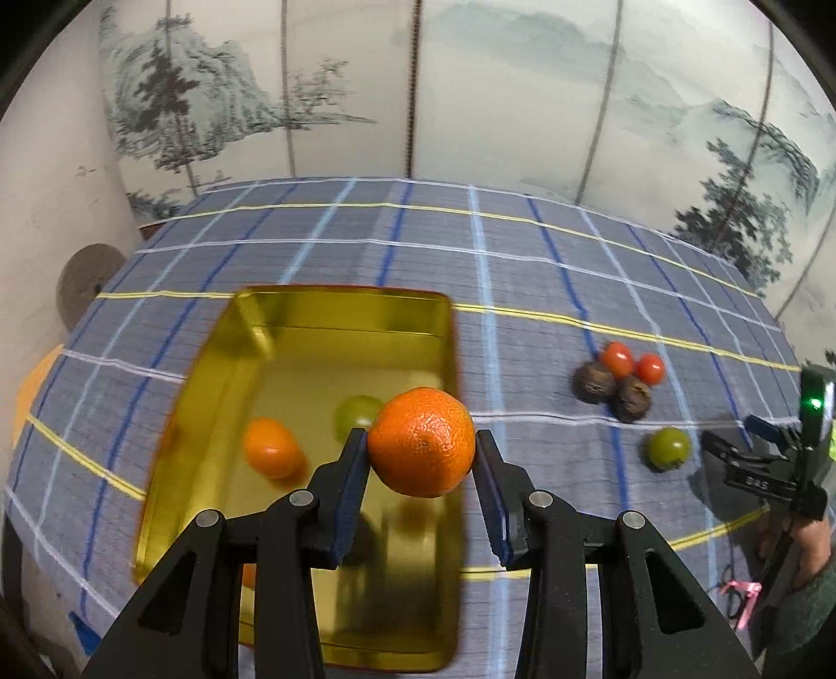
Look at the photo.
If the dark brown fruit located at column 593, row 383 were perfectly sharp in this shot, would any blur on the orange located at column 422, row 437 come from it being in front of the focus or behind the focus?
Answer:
in front of the focus
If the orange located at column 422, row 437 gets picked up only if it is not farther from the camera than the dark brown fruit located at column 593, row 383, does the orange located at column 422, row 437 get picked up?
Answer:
yes
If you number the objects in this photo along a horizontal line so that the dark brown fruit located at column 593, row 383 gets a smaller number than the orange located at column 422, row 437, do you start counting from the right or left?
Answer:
right
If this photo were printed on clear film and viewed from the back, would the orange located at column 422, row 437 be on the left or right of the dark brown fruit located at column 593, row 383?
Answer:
right
